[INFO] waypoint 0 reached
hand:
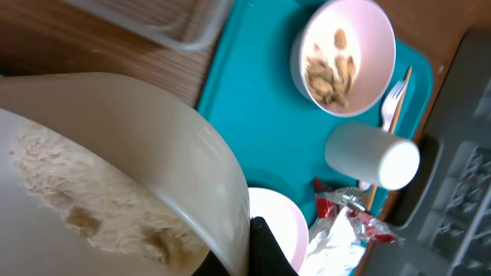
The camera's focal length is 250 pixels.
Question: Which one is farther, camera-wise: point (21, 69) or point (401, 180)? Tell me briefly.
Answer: When point (21, 69) and point (401, 180) are compared by camera distance, the farther is point (401, 180).

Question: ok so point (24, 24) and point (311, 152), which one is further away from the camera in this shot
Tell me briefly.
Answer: From the camera's viewpoint, the farther of point (24, 24) and point (311, 152) is point (311, 152).

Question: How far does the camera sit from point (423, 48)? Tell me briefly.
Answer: The depth of point (423, 48) is 35.1 cm.

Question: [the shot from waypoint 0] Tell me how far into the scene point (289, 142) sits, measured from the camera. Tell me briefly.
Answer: The distance from the camera to point (289, 142) is 31.2 cm.

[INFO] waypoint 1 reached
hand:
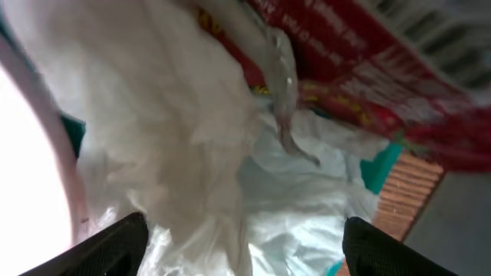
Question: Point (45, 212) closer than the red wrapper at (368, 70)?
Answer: No

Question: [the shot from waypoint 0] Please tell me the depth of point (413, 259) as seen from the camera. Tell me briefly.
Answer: In camera coordinates, point (413, 259) has a depth of 35.7 cm.

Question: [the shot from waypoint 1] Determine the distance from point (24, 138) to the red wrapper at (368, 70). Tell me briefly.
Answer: The distance separating point (24, 138) and the red wrapper at (368, 70) is roughly 10.7 cm.

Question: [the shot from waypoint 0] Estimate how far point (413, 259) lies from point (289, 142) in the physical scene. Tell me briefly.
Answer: The straight-line distance between point (289, 142) and point (413, 259) is 25.7 cm.

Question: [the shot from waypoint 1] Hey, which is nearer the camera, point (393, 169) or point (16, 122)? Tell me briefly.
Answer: Comparing how far point (393, 169) and point (16, 122) are from the camera, the nearer is point (16, 122).

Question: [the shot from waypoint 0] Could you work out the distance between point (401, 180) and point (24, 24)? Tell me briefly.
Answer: The actual distance between point (401, 180) and point (24, 24) is close to 39.2 cm.

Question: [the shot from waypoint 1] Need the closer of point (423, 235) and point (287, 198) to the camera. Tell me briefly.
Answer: Out of point (423, 235) and point (287, 198), closest to the camera is point (287, 198).

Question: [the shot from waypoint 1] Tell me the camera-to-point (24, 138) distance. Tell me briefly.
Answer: Measured from the camera, point (24, 138) is 8.5 cm away.

